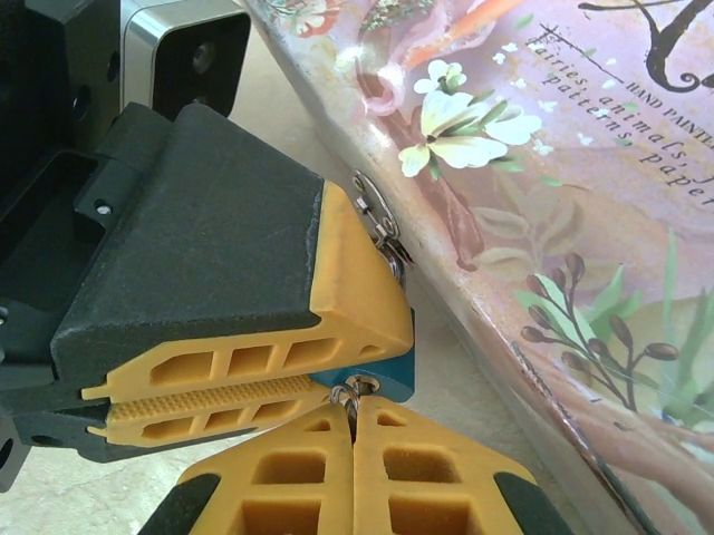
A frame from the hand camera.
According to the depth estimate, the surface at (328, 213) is nine centimetres from the camera.
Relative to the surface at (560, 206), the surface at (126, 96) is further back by three centimetres.
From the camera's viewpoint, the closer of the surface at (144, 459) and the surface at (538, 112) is the surface at (538, 112).
